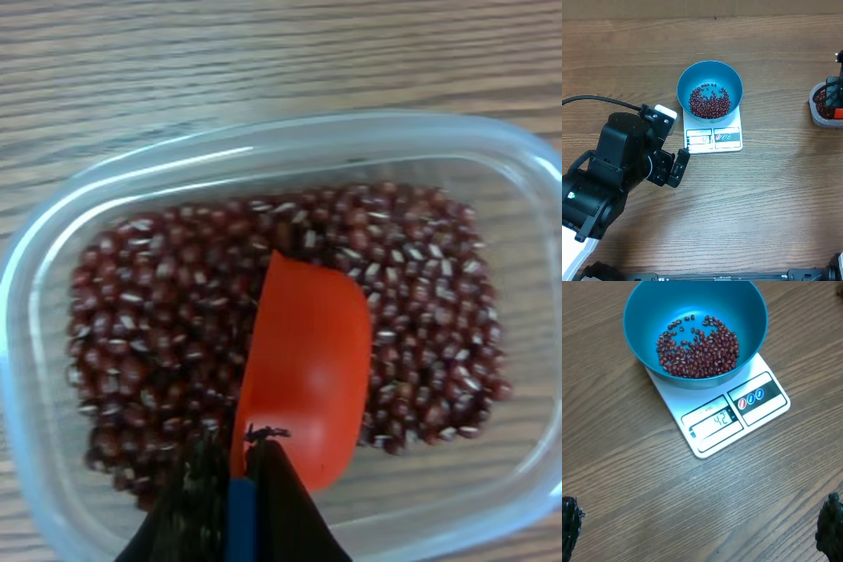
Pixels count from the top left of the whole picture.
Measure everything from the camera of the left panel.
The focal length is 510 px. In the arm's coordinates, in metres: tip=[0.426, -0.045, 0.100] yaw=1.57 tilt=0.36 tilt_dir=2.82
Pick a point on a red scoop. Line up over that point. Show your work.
Red scoop: pixel (309, 367)
Spot straight below the gripper: (226, 379)
Error right in the picture ≈ 0.018 m
Error up in the picture ≈ 0.010 m
Picture right, in the arm's axes = (cos(yaw), sin(yaw)) = (cos(1.57), sin(1.57)) = (0.001, 1.000)
Picture up, in the arm's axes = (-sin(yaw), cos(yaw)) = (-1.000, 0.001)
Move = error right × picture right + error up × picture up = 0.018 × (0.001, 1.000) + 0.010 × (-1.000, 0.001) = (-0.010, 0.018) m
New position = tip + move = (0.426, -0.045) + (-0.010, 0.018) = (0.416, -0.027) m
Length of the move = √((-0.010)² + 0.018²) = 0.021 m
Lined up already (within 0.02 m)? 0.021 ≥ 0.02, so no
